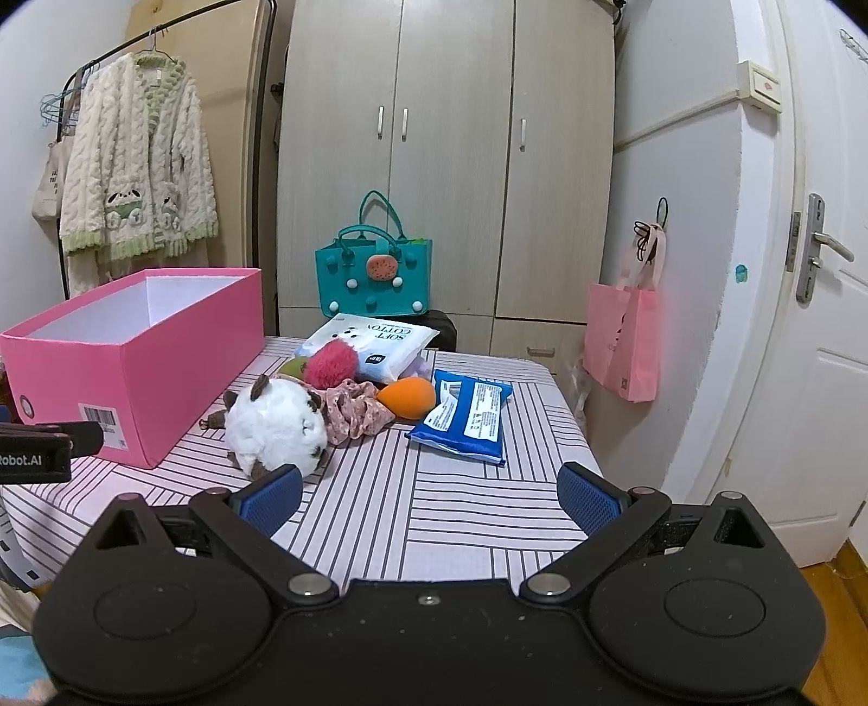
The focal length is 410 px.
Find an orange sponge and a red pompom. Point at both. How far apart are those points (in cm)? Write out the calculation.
Orange sponge: pixel (408, 398), depth ≈ 37.1 cm
Red pompom: pixel (332, 364), depth ≈ 36.6 cm
Gap in the image plane ≈ 7.6 cm
Depth gap = 37.1 - 36.6 = 0.5 cm
Total distance = √(gap in the image plane² + depth gap²) = √(7.6² + 0.5²) = 7.6 cm
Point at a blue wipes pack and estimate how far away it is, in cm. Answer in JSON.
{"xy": [462, 425], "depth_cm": 35.9}
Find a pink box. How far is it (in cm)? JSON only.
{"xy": [136, 354], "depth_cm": 24.9}
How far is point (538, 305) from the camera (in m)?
1.29
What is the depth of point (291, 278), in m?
1.23
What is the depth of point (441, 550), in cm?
24.2
